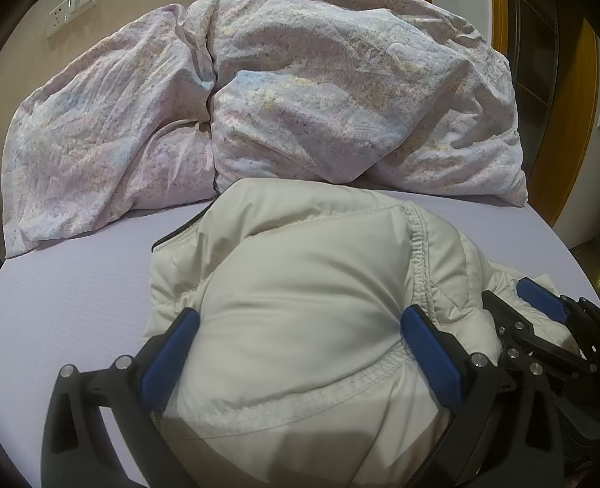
Would you say the crumpled floral duvet at pixel (343, 91) sits under 10cm away from the camera? No.
Please tell me the depth of the point at (427, 257) as seen from the camera. Give it in centimeters. 11.3cm.
Does the gap between the lens and the point at (351, 309) exceed 4.2cm? Yes.
